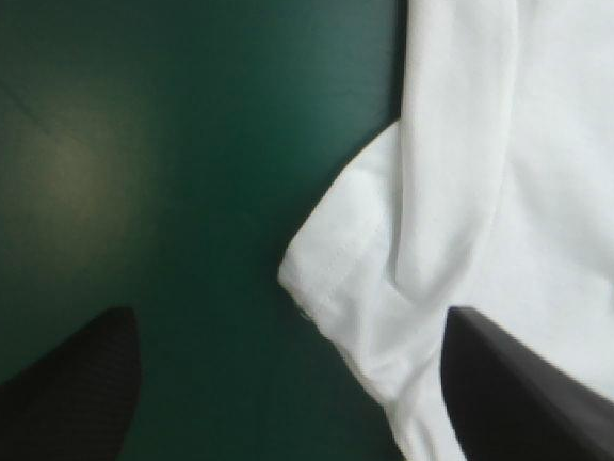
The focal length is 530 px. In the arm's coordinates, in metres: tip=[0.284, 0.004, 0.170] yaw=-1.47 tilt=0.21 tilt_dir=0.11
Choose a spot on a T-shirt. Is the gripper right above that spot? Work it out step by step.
T-shirt: pixel (489, 202)
Spot straight below the gripper: (293, 262)
Gap right in the image ≈ 0.073 m
Gap up in the image ≈ 0.019 m
Image right, in the arm's axes = (cos(yaw), sin(yaw)) = (cos(-1.47), sin(-1.47)) = (0.101, -0.995)
Image up, in the arm's axes = (-sin(yaw), cos(yaw)) = (0.995, 0.101)
Move = gap right × image right + gap up × image up = 0.073 × (0.101, -0.995) + 0.019 × (0.995, 0.101) = (0.026, -0.071) m
New position = tip + move = (0.284, 0.004) + (0.026, -0.071) = (0.310, -0.067) m
Distance to move = √(0.026² + (-0.071)²) = 0.076 m
Lined up (within 0.02 m)? 0.076 ≥ 0.02, so no
